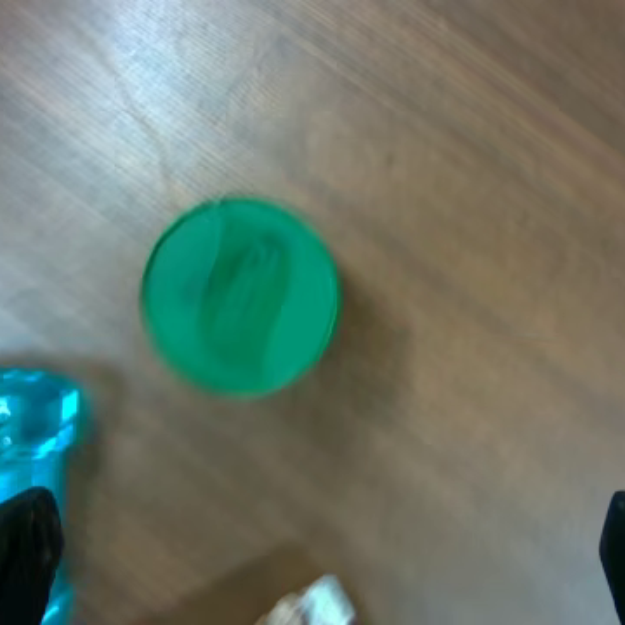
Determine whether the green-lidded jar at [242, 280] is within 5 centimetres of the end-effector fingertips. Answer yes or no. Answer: No
